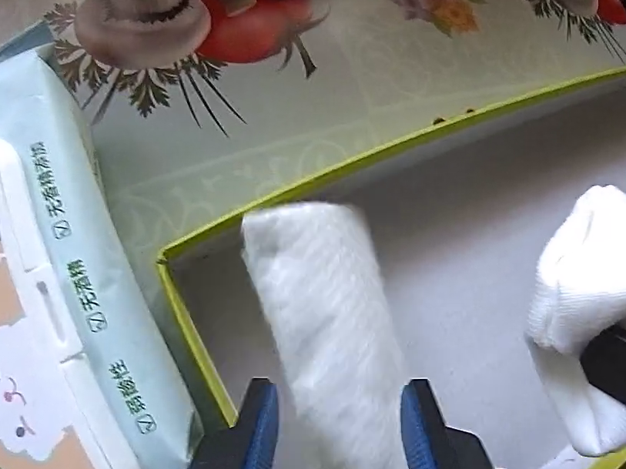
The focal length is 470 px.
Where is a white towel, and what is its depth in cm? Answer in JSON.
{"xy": [309, 255], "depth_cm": 13.8}
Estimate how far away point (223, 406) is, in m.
0.130
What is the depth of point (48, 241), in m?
0.091
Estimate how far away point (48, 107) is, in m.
0.097
